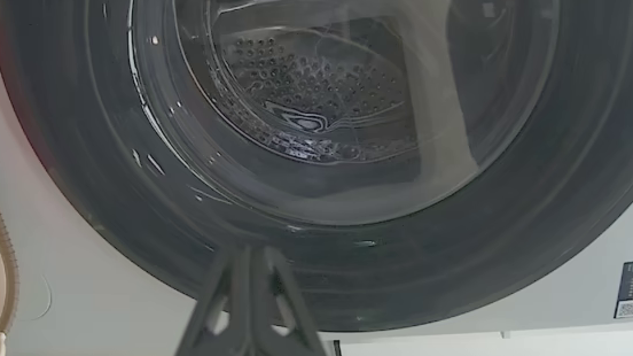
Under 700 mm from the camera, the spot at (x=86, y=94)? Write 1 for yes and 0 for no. 1
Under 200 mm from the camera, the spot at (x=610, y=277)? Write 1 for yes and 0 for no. 0
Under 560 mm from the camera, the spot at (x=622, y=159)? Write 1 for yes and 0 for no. 1
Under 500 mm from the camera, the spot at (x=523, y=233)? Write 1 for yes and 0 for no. 1
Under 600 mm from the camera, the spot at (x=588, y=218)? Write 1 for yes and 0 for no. 1
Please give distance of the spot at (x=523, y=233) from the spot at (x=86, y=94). About 27.4 cm.
